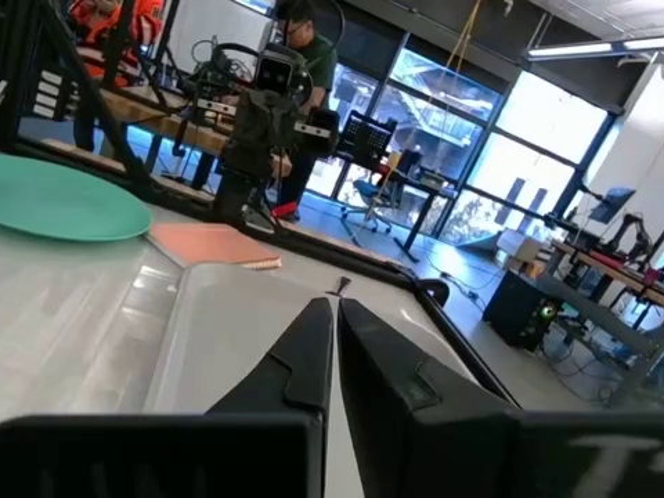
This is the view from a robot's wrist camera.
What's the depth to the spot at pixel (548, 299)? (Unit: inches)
About 137.0 in from the camera.

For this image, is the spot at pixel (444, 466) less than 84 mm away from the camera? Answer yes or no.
yes

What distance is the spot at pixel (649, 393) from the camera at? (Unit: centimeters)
Its depth is about 313.1 cm.

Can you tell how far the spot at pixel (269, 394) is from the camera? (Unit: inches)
That's 2.5 in.

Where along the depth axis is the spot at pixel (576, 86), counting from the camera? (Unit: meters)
The camera is 4.938 m from the spot at pixel (576, 86).

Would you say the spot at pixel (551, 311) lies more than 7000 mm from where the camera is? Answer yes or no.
no

